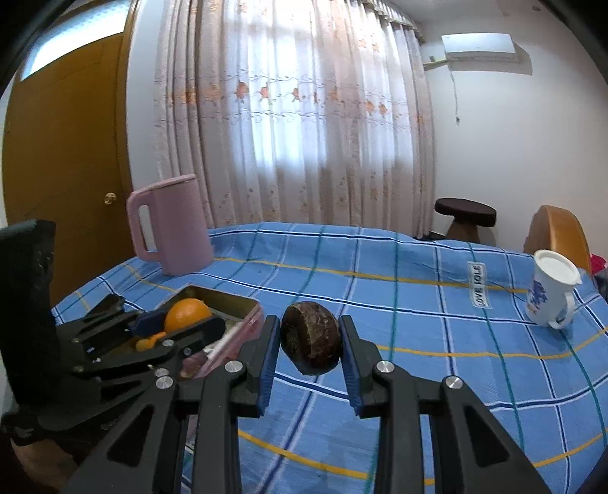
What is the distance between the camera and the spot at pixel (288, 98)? Around 109.1 centimetres.
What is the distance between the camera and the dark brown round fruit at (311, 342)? Around 9.8 centimetres.
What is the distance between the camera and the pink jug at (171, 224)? Around 44.2 centimetres.
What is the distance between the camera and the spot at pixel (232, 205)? Around 111.5 centimetres.
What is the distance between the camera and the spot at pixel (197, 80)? Around 78.9 centimetres.
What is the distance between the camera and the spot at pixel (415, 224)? Around 218.4 centimetres.
